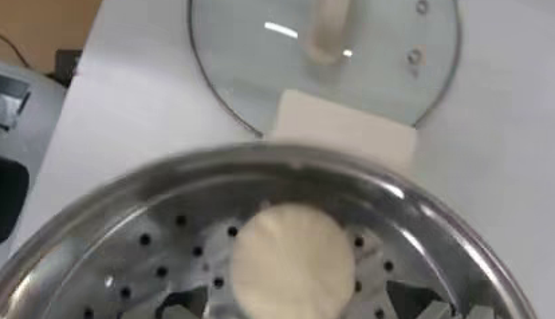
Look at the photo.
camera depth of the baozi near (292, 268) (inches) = 9.3
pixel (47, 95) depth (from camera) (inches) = 37.7
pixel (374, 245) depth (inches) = 10.8
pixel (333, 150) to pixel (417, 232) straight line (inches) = 3.2
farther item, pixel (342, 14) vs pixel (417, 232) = pixel (342, 14)
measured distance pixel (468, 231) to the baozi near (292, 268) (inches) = 3.6
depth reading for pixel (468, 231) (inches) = 8.6
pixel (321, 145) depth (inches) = 8.6
